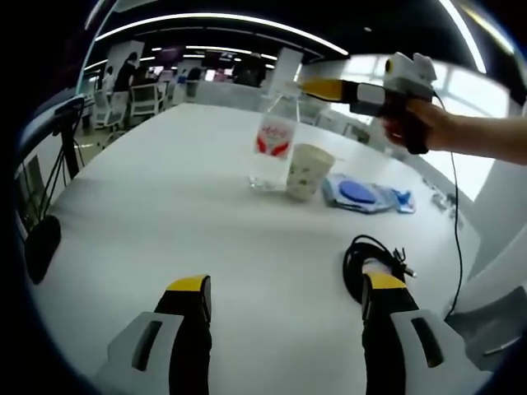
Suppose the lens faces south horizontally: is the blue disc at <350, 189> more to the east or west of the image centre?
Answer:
west
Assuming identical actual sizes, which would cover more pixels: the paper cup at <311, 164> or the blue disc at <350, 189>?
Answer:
the paper cup
